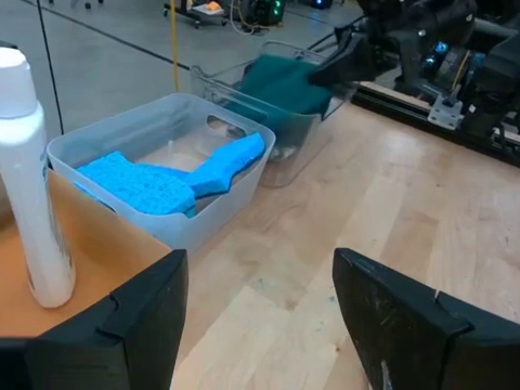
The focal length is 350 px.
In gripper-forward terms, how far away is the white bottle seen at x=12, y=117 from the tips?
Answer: 8.8 centimetres along the approach axis.
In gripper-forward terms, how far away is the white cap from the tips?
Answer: About 8.1 centimetres along the axis.
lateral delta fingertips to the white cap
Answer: Probably 11.9 centimetres left.
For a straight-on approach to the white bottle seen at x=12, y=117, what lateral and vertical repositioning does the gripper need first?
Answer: The move is 12.2 centimetres left and 3.3 centimetres up.
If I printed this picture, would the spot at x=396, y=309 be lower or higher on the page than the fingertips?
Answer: In the picture, the spot at x=396, y=309 appears lower than the fingertips.
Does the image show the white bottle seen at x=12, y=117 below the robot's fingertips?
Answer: No.
